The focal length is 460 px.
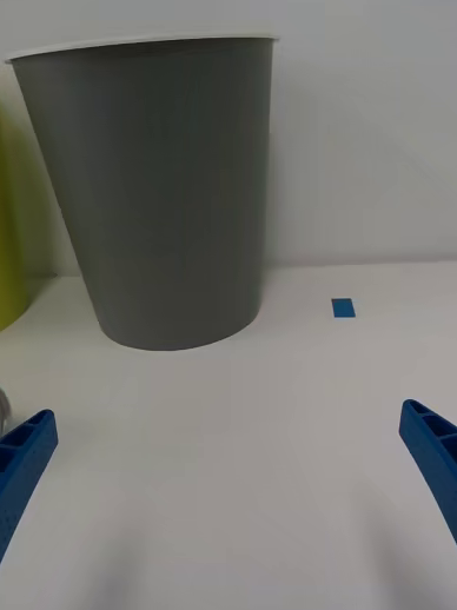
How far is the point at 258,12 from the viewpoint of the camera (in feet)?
1.36

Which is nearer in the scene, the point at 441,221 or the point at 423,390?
the point at 423,390

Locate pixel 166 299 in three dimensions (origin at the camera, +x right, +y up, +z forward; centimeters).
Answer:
(-4.9, 0.4, 36.4)

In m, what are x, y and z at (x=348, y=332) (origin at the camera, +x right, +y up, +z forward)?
(0.101, -0.023, 0.391)

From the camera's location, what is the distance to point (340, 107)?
45.1cm

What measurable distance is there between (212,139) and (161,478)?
8.57 inches

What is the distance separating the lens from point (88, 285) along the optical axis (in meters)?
0.40

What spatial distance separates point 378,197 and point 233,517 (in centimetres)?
37.3

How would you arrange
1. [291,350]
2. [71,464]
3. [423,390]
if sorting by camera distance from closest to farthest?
[71,464] < [423,390] < [291,350]

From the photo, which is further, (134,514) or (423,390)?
(423,390)

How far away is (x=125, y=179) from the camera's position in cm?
31.3

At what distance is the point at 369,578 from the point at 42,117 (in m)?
0.33

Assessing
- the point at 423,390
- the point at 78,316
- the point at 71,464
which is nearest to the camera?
the point at 71,464

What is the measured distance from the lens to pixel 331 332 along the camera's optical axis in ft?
1.29

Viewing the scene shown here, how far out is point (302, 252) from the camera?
52.7 cm

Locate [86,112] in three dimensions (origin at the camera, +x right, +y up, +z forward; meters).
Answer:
(-0.090, 0.123, 0.288)

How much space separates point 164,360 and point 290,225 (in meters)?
0.23

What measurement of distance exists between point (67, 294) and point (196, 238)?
22.5 cm

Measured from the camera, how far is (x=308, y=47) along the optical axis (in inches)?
16.82

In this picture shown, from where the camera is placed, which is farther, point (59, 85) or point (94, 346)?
point (94, 346)

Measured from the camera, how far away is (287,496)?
24.7 cm

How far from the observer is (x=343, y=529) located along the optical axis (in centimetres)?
22.8

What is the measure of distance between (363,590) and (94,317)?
0.33 m
